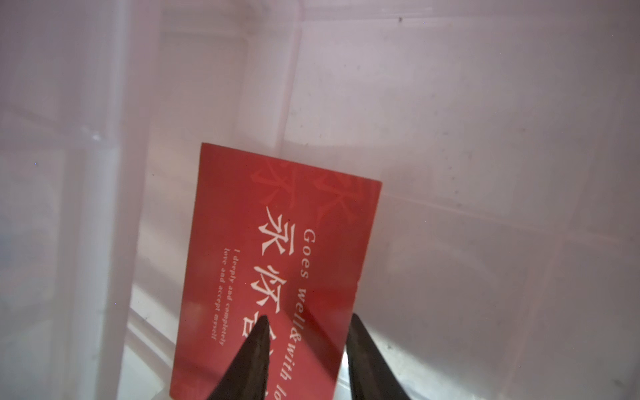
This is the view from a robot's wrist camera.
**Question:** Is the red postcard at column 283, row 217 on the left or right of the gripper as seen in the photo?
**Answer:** left

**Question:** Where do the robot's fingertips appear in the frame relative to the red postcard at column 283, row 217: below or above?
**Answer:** below

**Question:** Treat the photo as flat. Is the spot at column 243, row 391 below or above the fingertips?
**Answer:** below

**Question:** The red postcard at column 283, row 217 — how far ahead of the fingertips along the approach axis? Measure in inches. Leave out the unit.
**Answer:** 0.7

